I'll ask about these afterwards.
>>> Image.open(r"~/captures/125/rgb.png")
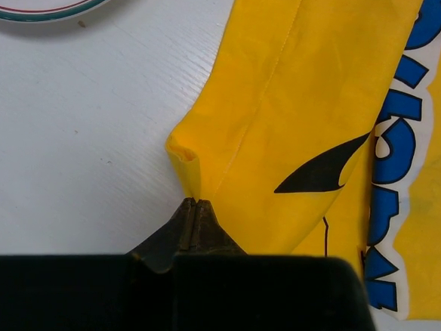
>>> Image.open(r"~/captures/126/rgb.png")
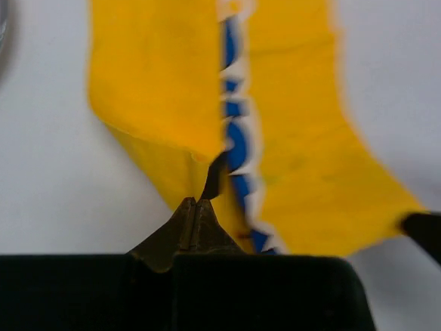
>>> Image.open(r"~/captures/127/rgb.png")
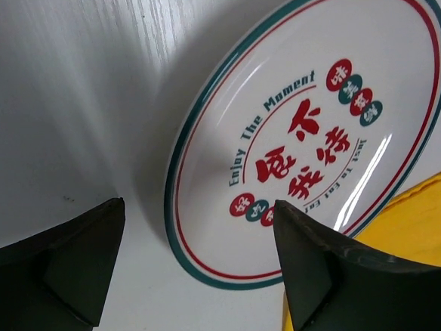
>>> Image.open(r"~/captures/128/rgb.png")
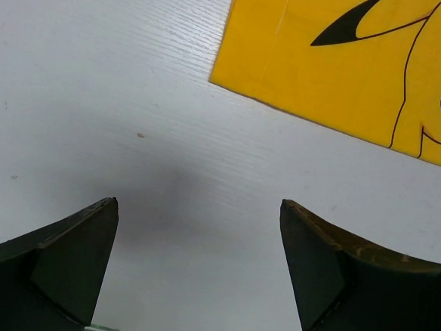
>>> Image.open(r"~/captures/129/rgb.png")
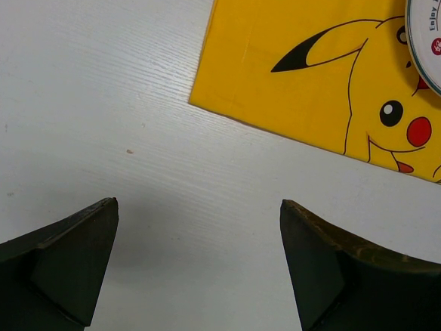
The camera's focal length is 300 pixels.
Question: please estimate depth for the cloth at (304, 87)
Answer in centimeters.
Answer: It's about 31.8 cm away.

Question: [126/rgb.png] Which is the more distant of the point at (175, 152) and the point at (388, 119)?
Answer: I think the point at (388, 119).

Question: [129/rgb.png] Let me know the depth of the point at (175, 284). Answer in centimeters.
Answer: Maybe 31.7 cm.

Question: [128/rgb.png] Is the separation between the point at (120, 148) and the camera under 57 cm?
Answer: yes

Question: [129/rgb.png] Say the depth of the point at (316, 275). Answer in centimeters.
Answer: Close to 10.0 cm.

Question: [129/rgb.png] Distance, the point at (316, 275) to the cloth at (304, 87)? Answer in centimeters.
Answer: I get 25.5 cm.

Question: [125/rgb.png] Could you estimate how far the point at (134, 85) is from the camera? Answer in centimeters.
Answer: Looks like 22.0 cm.

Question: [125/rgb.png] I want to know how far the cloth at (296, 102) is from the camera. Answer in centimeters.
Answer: That's 21.1 cm.

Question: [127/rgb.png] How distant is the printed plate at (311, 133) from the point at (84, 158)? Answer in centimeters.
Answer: approx 13.5 cm

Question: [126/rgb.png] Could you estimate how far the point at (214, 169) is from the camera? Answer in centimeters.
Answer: The point at (214, 169) sits about 25.6 cm away.

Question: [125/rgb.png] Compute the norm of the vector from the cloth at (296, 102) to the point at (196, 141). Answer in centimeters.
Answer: About 7.6 cm, straight-line.

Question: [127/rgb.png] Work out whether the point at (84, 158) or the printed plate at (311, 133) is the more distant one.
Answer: The printed plate at (311, 133) is deeper.

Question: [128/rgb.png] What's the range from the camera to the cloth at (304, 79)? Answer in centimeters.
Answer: It's about 26.3 cm away.

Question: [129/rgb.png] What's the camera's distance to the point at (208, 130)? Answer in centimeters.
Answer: Depth: 30.6 cm.

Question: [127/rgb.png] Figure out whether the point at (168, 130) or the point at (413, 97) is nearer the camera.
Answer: It looks like the point at (168, 130) is nearer.

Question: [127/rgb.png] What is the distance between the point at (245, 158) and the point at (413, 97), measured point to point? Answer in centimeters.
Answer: Estimated: 13.7 cm.

